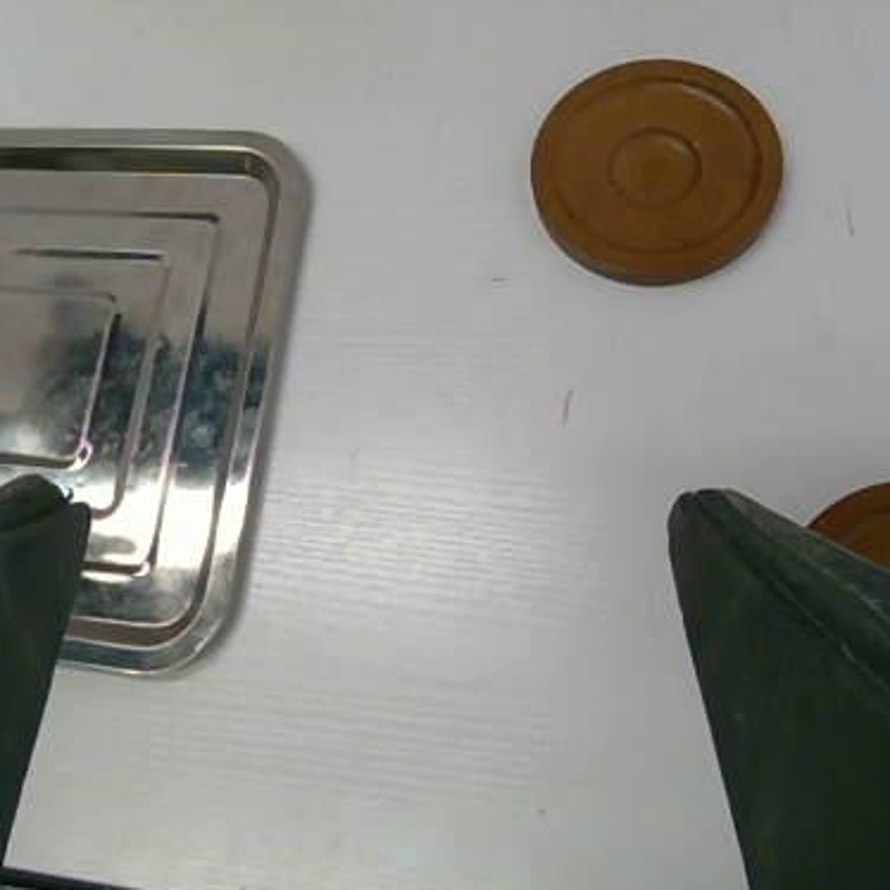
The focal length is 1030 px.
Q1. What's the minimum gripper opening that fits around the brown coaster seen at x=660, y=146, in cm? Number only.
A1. 11

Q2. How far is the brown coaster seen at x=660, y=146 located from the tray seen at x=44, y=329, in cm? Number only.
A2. 30

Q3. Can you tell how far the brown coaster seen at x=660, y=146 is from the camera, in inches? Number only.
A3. 18

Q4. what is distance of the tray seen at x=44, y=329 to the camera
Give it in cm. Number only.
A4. 50

